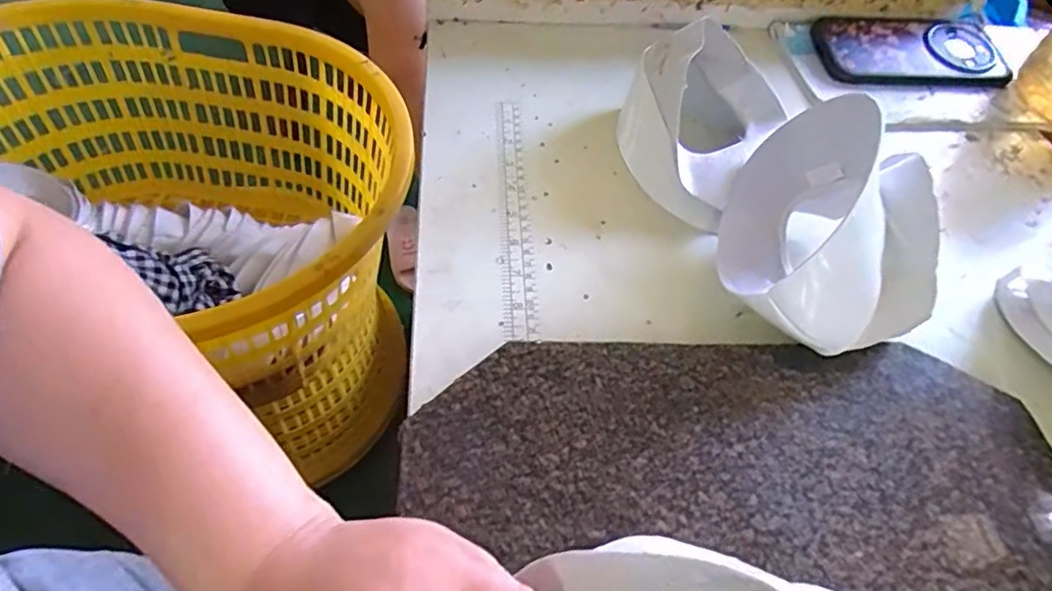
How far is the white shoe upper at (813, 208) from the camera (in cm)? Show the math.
Edges: (835, 97), (833, 356)
Real size parallel to the image plane ≈ 15.9 cm
Size in the image = sqrt((835 - 833)^2 + (356 - 97)^2) = 259 px
Focal length ≈ 610 px
Distance = focal length * real size / size in the image = 610 * 15.9 / 259 = 37.4 cm
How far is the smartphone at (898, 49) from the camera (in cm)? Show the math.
Edges: (815, 51), (1001, 55)
Real size parallel to the image plane ≈ 17.4 cm
Size in the image = sqrt((1001 - 815)^2 + (55 - 51)^2) = 186 px
Distance = focal length * real size / size in the image = 610 * 17.4 / 186 = 57.1 cm
